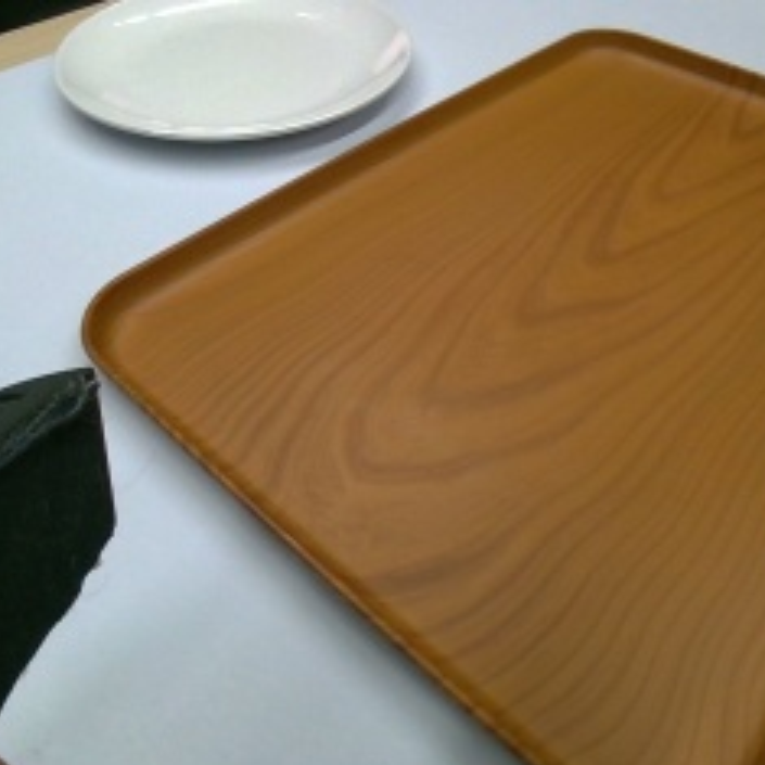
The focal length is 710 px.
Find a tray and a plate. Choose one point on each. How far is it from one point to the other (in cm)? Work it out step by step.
Tray: pixel (561, 375), depth ≈ 25.9 cm
Plate: pixel (236, 60), depth ≈ 42.2 cm
Difference in the image plane ≈ 25.0 cm
Depth difference = 42.2 - 25.9 = 16.3 cm
Total distance = √(difference in the image plane² + depth difference²) = √(25.0² + 16.3²) = 29.8 cm
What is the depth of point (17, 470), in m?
0.07
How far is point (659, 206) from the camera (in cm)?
32.8
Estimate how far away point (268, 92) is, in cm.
39.7
